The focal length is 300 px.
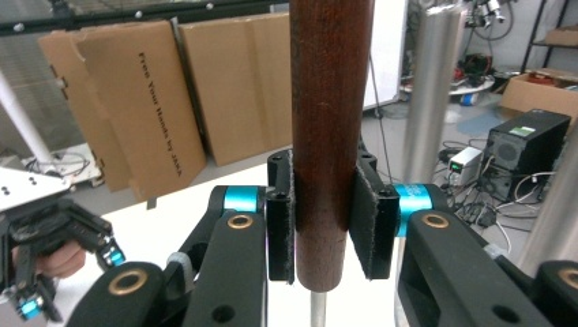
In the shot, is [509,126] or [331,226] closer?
[331,226]

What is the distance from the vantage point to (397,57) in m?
2.397

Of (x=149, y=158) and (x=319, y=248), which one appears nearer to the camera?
(x=319, y=248)

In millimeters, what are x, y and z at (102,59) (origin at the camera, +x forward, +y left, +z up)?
(1193, 756, 422)

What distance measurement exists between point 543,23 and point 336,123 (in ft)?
11.494

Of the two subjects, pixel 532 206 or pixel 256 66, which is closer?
pixel 532 206

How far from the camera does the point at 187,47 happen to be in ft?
5.343

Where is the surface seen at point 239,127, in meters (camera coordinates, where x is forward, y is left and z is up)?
(1.972, 0.331, 0.237)

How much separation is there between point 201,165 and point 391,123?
1.538 meters

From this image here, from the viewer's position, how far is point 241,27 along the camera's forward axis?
172.7cm

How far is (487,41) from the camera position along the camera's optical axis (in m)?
2.894

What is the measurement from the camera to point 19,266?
0.293 metres

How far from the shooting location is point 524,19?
2606 millimetres

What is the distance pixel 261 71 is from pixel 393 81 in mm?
1216

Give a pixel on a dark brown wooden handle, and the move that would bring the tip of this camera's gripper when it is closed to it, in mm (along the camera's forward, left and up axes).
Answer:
(327, 136), offset (-29, -2, 16)

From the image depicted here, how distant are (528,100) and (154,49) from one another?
246.5 centimetres

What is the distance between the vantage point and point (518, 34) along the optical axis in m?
2.672

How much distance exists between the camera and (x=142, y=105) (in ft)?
4.713
